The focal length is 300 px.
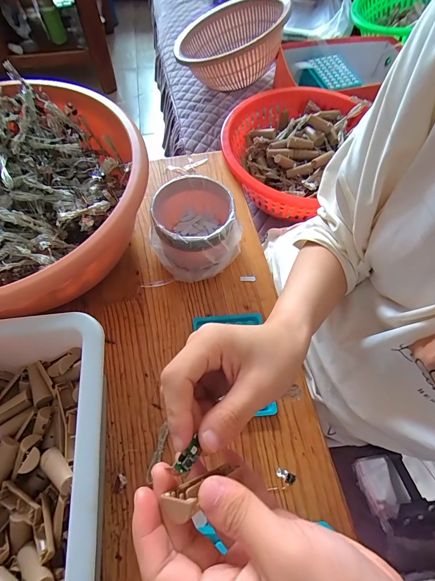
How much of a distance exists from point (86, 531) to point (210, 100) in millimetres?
906

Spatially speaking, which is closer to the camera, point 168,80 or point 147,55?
point 168,80

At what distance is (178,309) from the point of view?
0.43m

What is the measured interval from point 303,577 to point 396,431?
235 millimetres

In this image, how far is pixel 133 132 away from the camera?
364 millimetres

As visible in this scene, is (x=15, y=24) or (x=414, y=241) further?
(x=15, y=24)

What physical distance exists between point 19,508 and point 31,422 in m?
0.07

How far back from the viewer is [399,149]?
0.22m

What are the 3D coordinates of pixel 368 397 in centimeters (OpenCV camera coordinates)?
(16.5, 11.7, 32.7)

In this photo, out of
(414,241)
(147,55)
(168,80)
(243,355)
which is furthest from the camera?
(147,55)

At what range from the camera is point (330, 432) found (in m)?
0.40

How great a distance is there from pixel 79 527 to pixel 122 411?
0.15m

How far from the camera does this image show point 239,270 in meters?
0.46

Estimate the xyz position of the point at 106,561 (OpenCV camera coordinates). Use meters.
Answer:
(-0.113, 0.276, 0.305)

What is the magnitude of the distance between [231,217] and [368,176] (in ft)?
0.61

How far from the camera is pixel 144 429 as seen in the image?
361 mm

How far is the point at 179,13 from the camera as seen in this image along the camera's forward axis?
1173mm

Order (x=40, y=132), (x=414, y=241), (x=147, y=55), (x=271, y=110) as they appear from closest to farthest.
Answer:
(x=414, y=241)
(x=40, y=132)
(x=271, y=110)
(x=147, y=55)

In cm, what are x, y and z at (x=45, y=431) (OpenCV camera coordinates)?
(-17.3, 14.2, 30.0)

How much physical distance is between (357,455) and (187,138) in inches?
30.03

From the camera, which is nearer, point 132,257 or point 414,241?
point 414,241

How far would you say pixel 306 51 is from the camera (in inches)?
29.07

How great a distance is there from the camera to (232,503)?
5.48 inches
